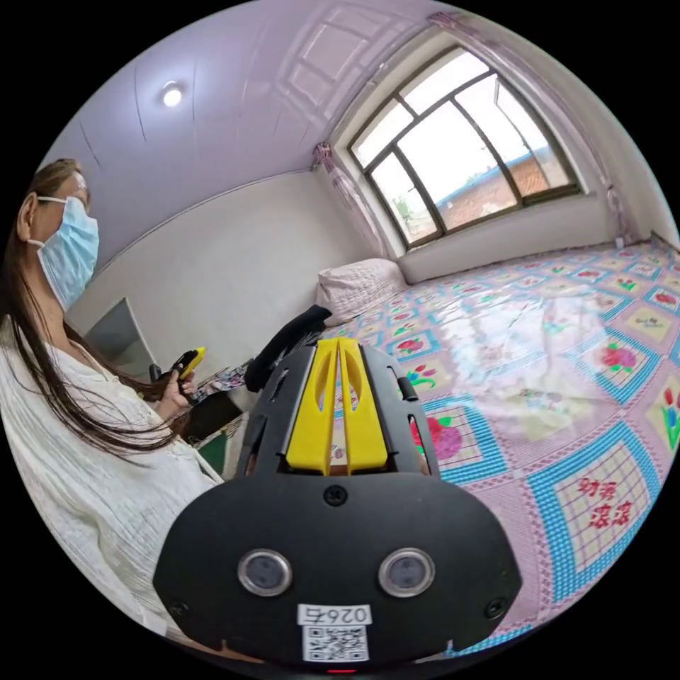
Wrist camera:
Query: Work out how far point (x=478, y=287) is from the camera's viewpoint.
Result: I'd say 3.2 ft.
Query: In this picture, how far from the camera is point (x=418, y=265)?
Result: Around 6.1 ft.
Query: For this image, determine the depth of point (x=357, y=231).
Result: Its depth is about 7.0 ft.
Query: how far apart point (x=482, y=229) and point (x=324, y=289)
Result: About 4.9 ft, straight-line.
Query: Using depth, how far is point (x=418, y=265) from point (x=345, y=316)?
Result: roughly 3.0 ft
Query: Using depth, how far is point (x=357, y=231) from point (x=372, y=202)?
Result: roughly 1.3 ft
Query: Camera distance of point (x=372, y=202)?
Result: 6.3 ft.
